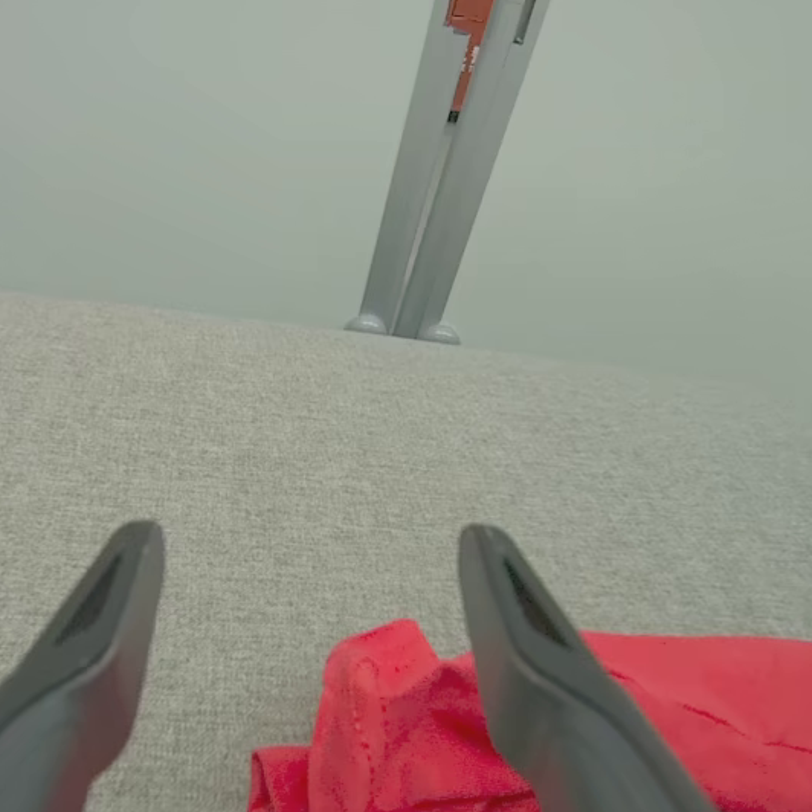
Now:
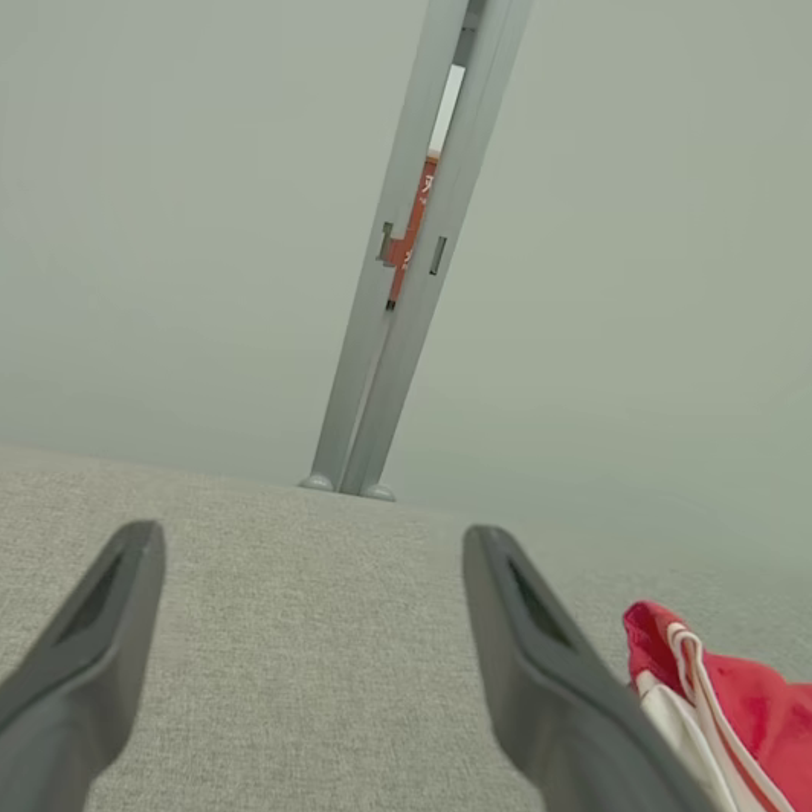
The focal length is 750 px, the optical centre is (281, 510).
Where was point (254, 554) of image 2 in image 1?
[300, 430]
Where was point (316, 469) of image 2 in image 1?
[366, 307]
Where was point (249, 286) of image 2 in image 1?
[282, 69]
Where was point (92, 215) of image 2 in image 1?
out of view
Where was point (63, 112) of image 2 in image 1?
out of view
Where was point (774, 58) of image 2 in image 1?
out of view
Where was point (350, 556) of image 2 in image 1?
[430, 427]
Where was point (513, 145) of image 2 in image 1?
out of view
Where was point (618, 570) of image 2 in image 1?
[775, 433]
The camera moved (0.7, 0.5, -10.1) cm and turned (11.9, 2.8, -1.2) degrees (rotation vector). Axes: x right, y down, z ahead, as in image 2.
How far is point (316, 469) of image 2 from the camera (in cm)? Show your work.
In image 1: (366, 307)
Lens distortion: small
Without the rotation = (366, 307) rotated by (-11.9, -2.8, 1.2) degrees = (329, 469)
Parallax in x = 329 - 316 = 13 px
Pixels from centre = 329 - 281 = 48 px
Depth = (focal length * move right - pixels from centre * move ahead) / parallax = (750 * 0.7 - 48 * (-10.1)) / 13 = (525 - (-484.8)) / 13 = 1009.8 / 13 = 77.7 cm
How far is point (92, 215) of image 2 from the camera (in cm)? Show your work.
In image 1: out of view, so can't triangulate
Estimated depth ~ 65.0 cm
